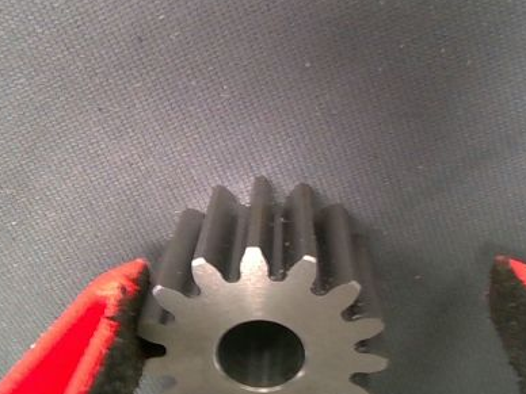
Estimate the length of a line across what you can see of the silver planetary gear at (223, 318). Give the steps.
Real size ~ 3.8 cm
Edges: (141, 335), (372, 289)
Size in pixels = sqrt((372 - 141)**2 + (335 - 289)**2) = 236 px
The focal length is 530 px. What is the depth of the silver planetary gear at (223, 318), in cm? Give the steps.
Distance = focal length * real size / size in pixels = 530 * 3.8 / 236 = 8.5 cm
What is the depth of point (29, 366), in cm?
6.8
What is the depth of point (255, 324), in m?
0.095
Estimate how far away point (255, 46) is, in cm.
9.0
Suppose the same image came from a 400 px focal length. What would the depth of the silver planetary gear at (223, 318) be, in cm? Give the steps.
Distance = focal length * real size / size in pixels = 400 * 3.8 / 236 = 6.4 cm
